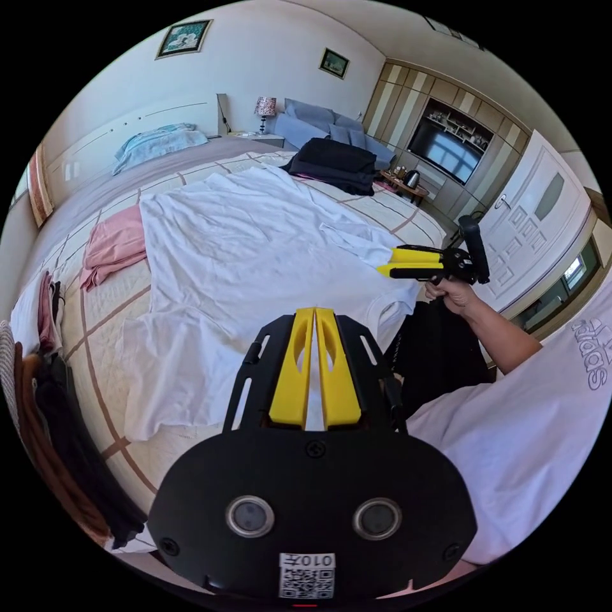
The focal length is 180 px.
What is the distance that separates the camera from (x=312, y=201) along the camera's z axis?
479 millimetres

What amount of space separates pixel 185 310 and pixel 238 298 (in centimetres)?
8.6

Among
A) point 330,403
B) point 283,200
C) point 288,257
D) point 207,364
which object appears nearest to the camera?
point 330,403

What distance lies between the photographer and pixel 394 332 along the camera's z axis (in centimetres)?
36.9

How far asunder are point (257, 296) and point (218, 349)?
9.9 centimetres

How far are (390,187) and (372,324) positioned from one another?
90.48 inches

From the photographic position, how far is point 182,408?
0.169 metres

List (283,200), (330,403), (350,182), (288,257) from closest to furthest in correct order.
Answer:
1. (330,403)
2. (288,257)
3. (283,200)
4. (350,182)

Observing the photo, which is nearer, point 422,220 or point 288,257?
point 288,257

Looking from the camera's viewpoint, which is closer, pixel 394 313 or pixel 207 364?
pixel 207 364

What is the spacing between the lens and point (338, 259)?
1.175ft

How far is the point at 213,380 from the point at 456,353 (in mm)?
545

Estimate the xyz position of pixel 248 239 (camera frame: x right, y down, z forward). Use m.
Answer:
(-0.122, -0.149, 0.337)

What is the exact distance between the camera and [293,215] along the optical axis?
41.6 centimetres

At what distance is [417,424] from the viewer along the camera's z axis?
25.6 centimetres

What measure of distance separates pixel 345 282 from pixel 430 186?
3.724 meters

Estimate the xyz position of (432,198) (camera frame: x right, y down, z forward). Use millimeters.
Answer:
(2317, -2109, 2442)

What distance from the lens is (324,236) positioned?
39.0cm

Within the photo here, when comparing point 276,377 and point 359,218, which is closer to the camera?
point 276,377

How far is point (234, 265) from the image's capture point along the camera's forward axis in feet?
0.963

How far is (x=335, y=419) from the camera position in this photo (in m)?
0.060

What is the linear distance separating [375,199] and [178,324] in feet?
2.551

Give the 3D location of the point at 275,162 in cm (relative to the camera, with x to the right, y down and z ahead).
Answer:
(-16.1, -73.6, 68.9)
